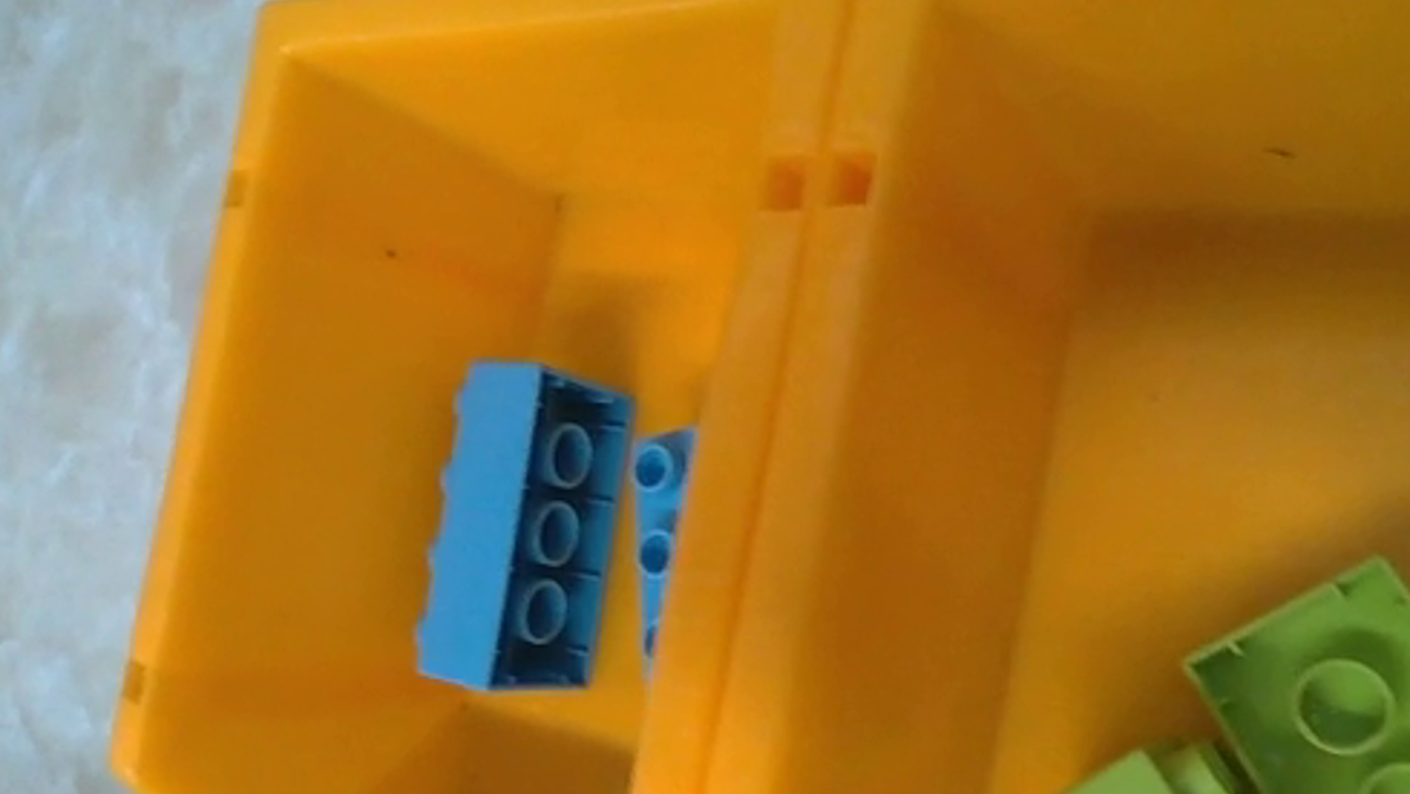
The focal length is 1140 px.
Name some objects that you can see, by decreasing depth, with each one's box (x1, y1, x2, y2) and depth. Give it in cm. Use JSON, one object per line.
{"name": "blue toy brick", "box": [417, 362, 633, 690], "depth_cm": 22.6}
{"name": "blue toy brick", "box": [633, 429, 693, 665], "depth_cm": 21.6}

